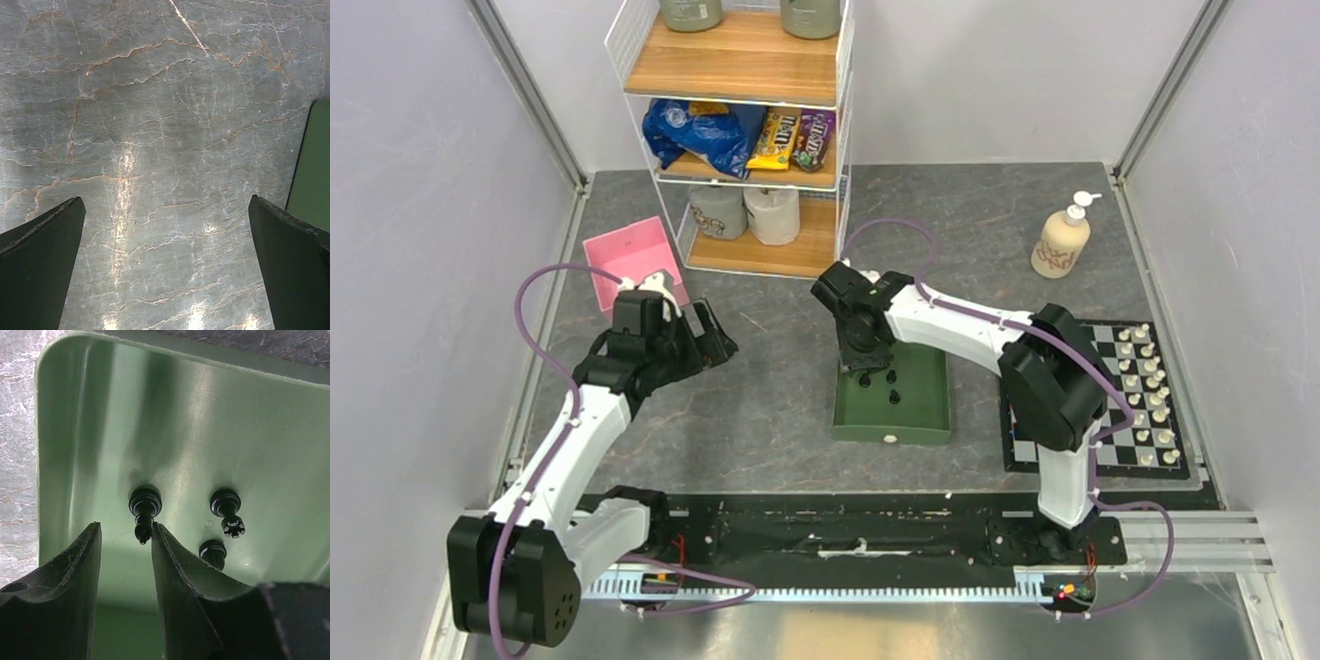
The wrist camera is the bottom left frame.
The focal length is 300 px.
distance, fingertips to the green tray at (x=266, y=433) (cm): 8.8
